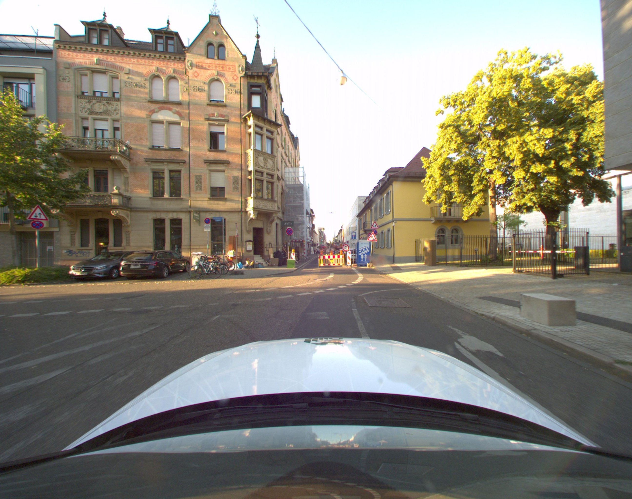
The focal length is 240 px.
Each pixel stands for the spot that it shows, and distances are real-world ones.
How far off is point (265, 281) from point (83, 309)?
6.05 metres

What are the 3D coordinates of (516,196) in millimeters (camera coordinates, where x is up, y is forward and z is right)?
(3601, 16604, 13789)

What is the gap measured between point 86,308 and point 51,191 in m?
11.4

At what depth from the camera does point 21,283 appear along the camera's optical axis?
1089 centimetres

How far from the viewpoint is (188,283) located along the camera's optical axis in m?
11.6

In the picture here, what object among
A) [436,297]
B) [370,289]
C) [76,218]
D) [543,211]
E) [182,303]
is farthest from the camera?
[543,211]

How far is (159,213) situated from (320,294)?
16.5 m

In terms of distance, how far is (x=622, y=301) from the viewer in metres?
6.04

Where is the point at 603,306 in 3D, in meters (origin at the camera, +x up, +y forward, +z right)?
(-1.38, 5.62, 6.73)

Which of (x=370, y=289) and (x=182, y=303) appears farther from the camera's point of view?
(x=370, y=289)

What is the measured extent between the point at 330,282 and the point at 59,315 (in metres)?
8.49

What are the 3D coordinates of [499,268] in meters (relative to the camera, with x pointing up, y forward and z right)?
(-1.27, 14.69, 11.13)

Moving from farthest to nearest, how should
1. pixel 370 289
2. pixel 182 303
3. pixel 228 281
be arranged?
1. pixel 228 281
2. pixel 370 289
3. pixel 182 303

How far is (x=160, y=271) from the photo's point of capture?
12.0 m

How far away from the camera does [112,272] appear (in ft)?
41.0

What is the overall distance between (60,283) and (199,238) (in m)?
7.94

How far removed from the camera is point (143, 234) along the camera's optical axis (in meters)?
18.0

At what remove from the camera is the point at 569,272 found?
11613 mm

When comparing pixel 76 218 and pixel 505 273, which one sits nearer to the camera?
pixel 505 273

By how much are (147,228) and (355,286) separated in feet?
55.8

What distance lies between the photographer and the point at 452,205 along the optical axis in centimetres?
1903

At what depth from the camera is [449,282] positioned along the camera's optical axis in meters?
10.4

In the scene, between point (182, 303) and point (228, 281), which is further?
point (228, 281)
